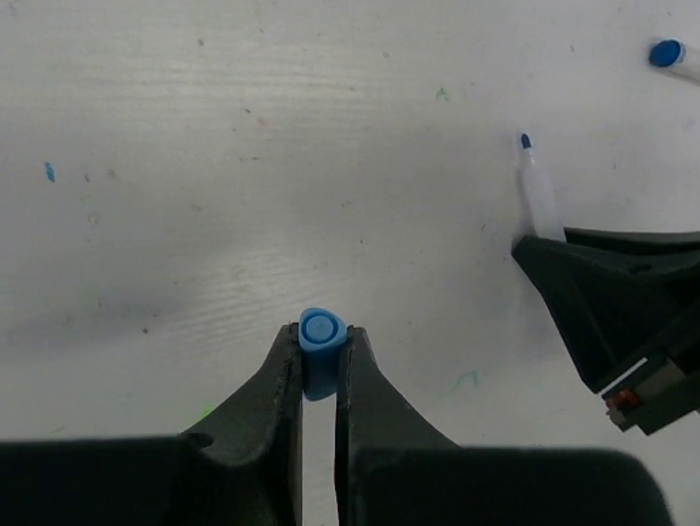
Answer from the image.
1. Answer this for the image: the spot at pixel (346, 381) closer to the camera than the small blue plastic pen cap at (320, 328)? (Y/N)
Y.
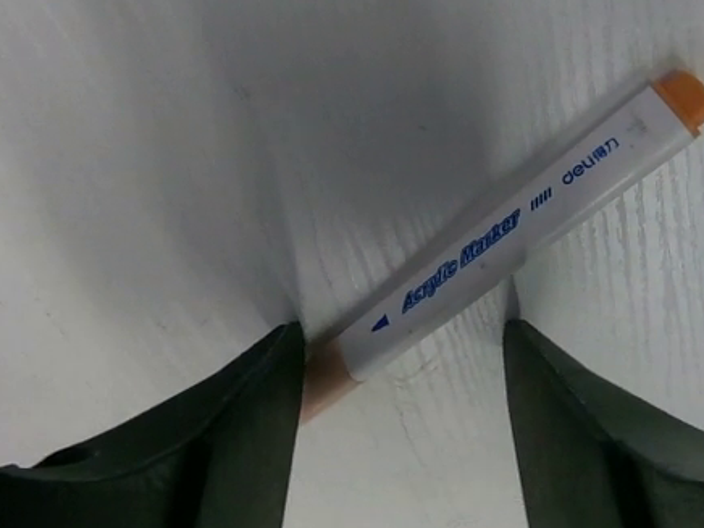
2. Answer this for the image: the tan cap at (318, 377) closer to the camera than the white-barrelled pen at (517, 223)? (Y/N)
N.
